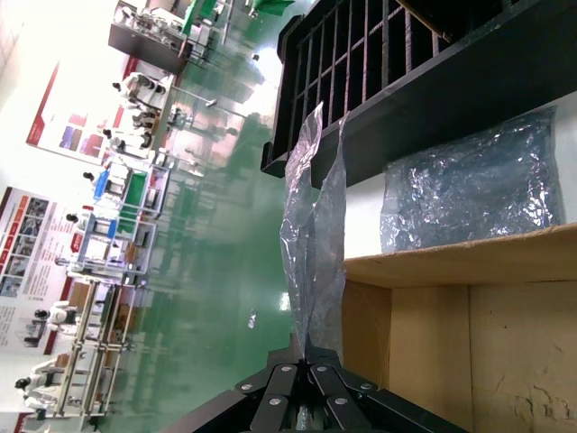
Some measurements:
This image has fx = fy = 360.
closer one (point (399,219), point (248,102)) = point (399,219)
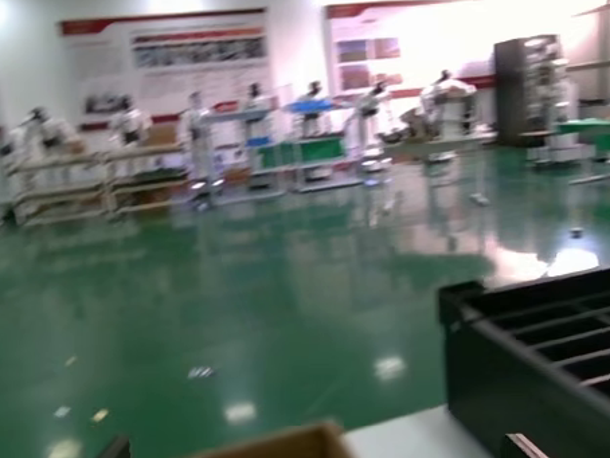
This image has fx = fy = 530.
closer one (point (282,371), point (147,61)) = point (282,371)
